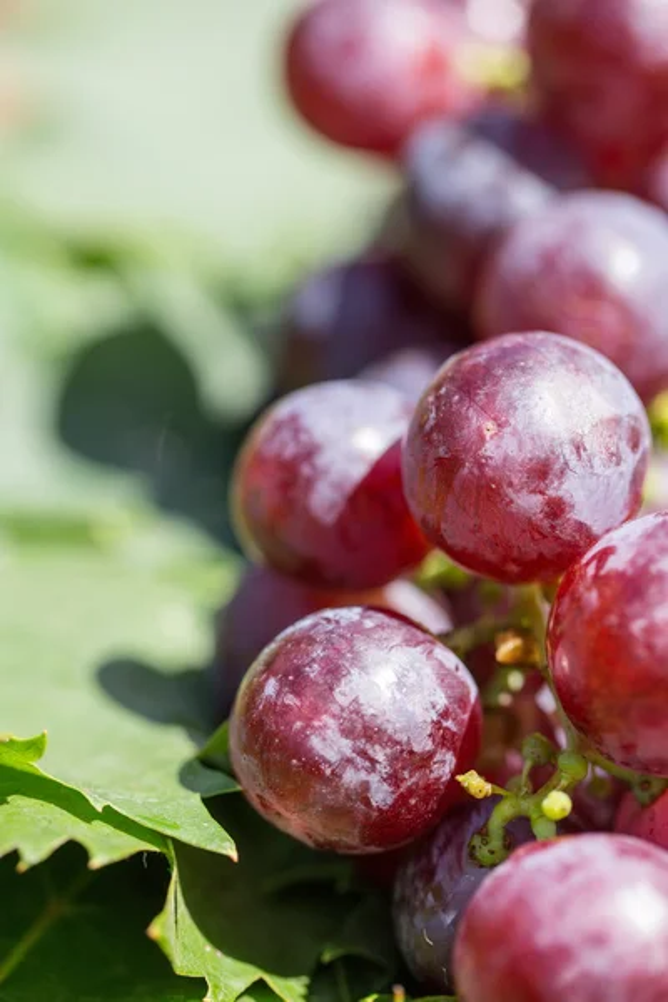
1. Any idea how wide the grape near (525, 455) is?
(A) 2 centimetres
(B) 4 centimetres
(A)
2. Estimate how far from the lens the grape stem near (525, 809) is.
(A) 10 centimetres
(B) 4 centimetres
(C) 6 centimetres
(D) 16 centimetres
(D)
